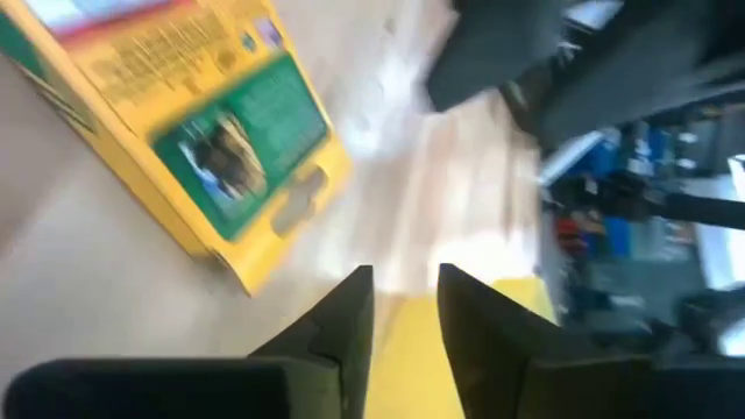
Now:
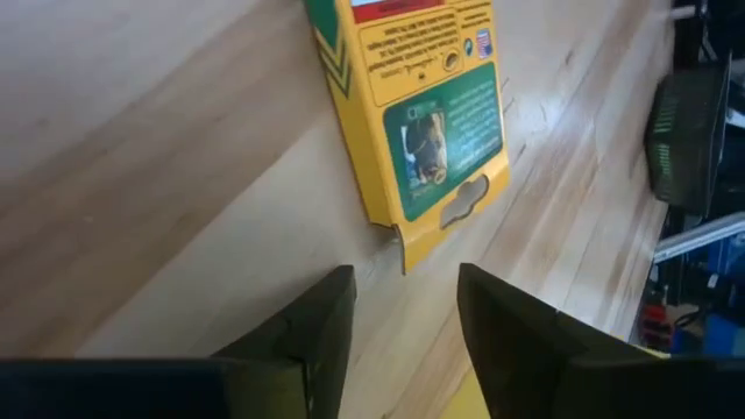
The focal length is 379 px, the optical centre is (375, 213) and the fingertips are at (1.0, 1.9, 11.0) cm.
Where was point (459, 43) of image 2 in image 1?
[231, 39]
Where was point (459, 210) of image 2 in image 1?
[296, 212]
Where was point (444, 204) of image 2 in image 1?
[272, 212]
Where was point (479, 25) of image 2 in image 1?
[253, 15]
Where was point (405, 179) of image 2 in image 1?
[209, 200]
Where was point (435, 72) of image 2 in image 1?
[208, 77]
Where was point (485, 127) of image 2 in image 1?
[301, 117]
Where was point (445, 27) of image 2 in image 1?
[204, 26]
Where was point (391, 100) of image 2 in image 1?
[154, 120]
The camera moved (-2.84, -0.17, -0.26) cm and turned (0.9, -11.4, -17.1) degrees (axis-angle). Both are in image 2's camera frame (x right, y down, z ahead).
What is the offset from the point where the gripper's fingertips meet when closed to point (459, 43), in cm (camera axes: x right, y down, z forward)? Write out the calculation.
Same point in image 1: (231, 39)
Lens distortion: small
Without the rotation = (231, 39) rotated by (-0.9, 11.4, 17.1) degrees = (365, 31)
Shift in x = 365 - 459 = -94 px
Pixels from centre = 365 - 375 = -10 px
Depth = (focal length * move right - pixels from centre * move ahead) / shift = (379 * (-2.84) - (-10) * (-0.26)) / (-94) = (-1076.36 - 2.6) / (-94) = -1078.96 / (-94) = 11.5 cm
Right of the camera = (x - centre x) * depth / focal length = (459 - 375) * 11.5 / 379 = 2.5 cm
Down from the camera = (y - centre y) * depth / focal length = (43 - 213) * 11.5 / 379 = -5.2 cm
Offset = (right, down, depth) - fingertips = (2.5, -5.2, 11.5) - (1.0, 1.9, 11.0) = (1.5, -7.1, 0.5) cm
Would the fingertips close on that exact spot? no
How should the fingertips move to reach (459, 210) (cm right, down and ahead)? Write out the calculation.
Same point in image 1: (296, 212)
Lens distortion: small
Without the rotation = (296, 212) rotated by (-0.9, 11.4, 17.1) degrees = (374, 206)
Shift in x = 374 - 459 = -85 px
Pixels from centre = 374 - 375 = -1 px
Depth = (focal length * move right - pixels from centre * move ahead) / shift = (379 * (-2.84) - (-1) * (-0.26)) / (-85) = (-1076.36 - 0.26) / (-85) = -1076.62 / (-85) = 12.7 cm
Right of the camera = (x - centre x) * depth / focal length = (459 - 375) * 12.7 / 379 = 2.8 cm
Down from the camera = (y - centre y) * depth / focal length = (210 - 213) * 12.7 / 379 = -0.1 cm
Offset = (right, down, depth) - fingertips = (2.8, -0.1, 12.7) - (1.0, 1.9, 11.0) = (1.8, -2.0, 1.7) cm
Would the fingertips close on that exact spot? no
